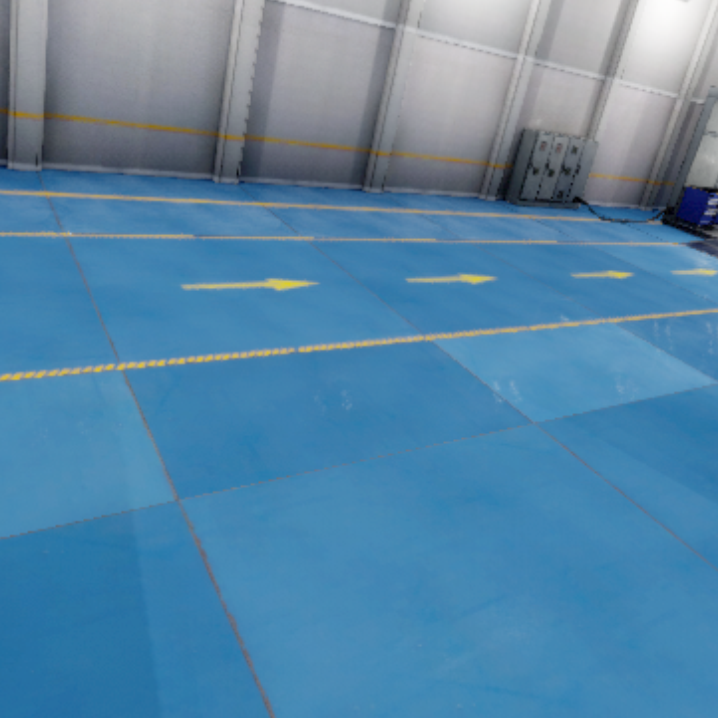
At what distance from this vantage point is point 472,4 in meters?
14.9

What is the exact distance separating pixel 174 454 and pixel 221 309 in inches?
119

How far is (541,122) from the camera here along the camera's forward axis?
1803 centimetres

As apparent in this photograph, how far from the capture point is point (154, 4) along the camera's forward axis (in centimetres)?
1153

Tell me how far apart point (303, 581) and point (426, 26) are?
550 inches

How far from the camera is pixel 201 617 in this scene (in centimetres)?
435

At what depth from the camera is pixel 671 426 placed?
25.9ft

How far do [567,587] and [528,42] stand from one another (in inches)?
601

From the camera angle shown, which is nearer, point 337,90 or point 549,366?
point 549,366

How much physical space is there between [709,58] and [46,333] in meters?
22.9

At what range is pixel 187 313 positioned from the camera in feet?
26.2

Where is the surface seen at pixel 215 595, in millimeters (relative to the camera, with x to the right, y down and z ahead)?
(-937, 1515, 4516)

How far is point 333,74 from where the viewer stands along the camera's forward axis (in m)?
14.0

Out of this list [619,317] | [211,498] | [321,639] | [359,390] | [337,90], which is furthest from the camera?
[337,90]

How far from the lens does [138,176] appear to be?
13.0m

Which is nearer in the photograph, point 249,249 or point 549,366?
point 549,366

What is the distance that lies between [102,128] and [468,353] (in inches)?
346

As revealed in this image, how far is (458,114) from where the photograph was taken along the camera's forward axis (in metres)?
16.4

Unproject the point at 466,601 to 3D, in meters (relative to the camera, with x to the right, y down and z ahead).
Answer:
(0.78, 1.70, 4.89)

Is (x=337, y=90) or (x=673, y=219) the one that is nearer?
(x=337, y=90)

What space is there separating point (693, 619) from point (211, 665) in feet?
11.8

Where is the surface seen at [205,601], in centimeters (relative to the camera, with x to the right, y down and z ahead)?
(-99, 153, 446)

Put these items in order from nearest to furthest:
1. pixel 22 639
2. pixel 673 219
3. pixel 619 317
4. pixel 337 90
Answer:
1. pixel 22 639
2. pixel 619 317
3. pixel 337 90
4. pixel 673 219
